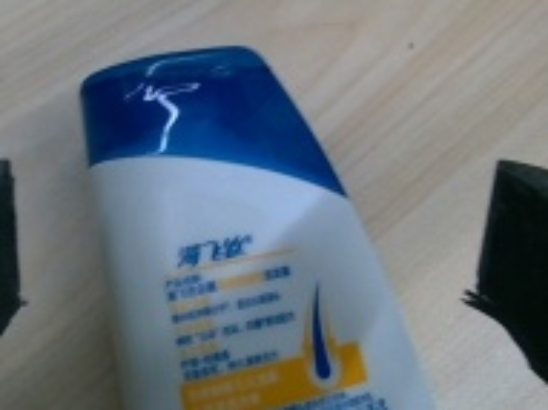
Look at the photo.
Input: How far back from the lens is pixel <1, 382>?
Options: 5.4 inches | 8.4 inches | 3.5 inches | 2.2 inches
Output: 5.4 inches
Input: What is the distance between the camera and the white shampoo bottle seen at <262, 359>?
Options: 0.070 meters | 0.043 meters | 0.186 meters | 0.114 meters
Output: 0.114 meters
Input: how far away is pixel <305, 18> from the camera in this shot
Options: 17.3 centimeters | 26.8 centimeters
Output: 17.3 centimeters
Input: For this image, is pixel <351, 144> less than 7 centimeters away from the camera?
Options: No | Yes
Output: No
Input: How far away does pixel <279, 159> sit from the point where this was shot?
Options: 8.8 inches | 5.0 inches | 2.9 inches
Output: 5.0 inches
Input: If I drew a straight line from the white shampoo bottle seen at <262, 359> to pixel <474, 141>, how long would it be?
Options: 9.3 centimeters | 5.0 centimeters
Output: 9.3 centimeters
